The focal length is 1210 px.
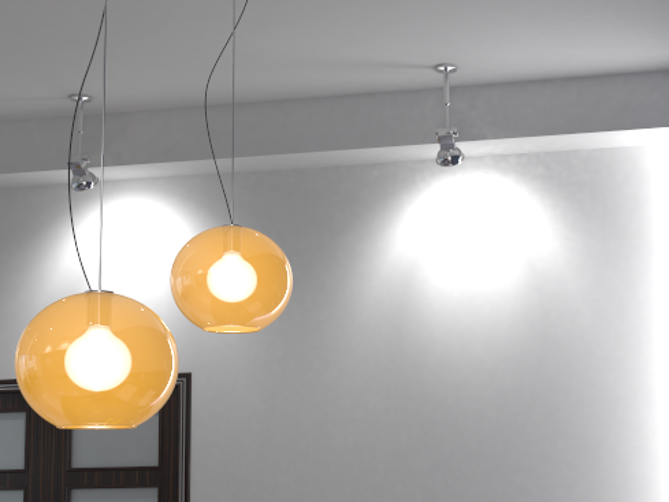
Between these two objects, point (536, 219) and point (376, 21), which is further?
point (536, 219)

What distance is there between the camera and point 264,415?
6.78m

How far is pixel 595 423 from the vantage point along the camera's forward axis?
6.24 metres

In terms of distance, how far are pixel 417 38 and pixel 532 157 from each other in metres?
1.15

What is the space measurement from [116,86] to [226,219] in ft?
3.19

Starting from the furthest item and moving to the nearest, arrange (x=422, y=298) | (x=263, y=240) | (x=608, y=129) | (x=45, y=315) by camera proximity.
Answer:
(x=422, y=298)
(x=608, y=129)
(x=263, y=240)
(x=45, y=315)

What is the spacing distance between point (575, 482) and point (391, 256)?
1.60 m

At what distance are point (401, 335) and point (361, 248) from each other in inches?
21.5

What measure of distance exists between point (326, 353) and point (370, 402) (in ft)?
1.23

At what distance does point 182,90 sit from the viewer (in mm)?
6634

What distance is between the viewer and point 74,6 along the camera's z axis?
554cm

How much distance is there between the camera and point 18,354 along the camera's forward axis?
9.03 feet

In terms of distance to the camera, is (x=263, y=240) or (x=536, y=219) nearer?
(x=263, y=240)

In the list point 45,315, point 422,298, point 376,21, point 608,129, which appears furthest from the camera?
point 422,298

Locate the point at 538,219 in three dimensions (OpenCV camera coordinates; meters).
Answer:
(1.10, -0.17, 6.53)

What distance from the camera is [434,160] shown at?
267 inches

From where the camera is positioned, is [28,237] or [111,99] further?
[28,237]

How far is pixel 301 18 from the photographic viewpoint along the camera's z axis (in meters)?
5.62

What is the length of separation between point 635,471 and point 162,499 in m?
2.64

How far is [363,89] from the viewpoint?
21.5ft

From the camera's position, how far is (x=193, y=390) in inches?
273

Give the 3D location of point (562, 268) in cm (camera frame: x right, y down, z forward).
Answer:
(123, 9, 645)

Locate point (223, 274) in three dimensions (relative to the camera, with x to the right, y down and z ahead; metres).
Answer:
(-0.31, 0.07, 3.49)
